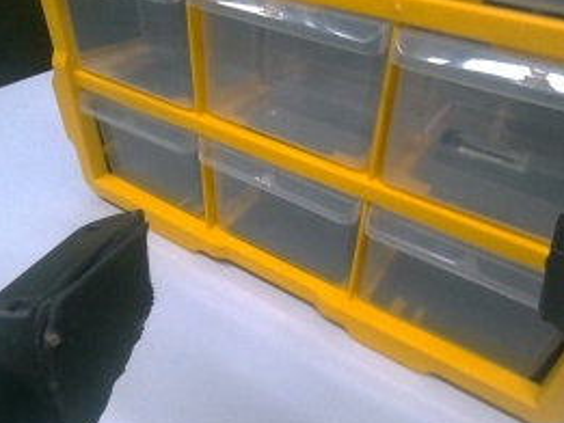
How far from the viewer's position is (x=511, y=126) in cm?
19.4

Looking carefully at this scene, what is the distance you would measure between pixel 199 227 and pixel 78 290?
0.966 feet

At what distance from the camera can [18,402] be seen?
0.07m

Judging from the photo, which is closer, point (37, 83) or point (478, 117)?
point (478, 117)

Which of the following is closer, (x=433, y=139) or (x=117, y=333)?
(x=117, y=333)

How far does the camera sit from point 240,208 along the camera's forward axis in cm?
33.3

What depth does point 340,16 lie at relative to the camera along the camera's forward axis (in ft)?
0.69

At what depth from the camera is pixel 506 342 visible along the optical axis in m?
0.26

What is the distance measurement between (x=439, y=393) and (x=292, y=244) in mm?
131

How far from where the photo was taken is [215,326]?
321 mm

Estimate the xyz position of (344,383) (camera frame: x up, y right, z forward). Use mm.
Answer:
(-106, 39, 289)

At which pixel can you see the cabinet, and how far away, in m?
[444,169], 0.222 m

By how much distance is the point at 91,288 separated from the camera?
2.86 inches

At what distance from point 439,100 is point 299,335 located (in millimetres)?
181

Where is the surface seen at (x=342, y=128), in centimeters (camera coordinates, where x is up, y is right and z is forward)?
(4.4, 3.2, 24.6)

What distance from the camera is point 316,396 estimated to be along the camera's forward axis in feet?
0.92

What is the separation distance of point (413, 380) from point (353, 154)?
14.9 cm
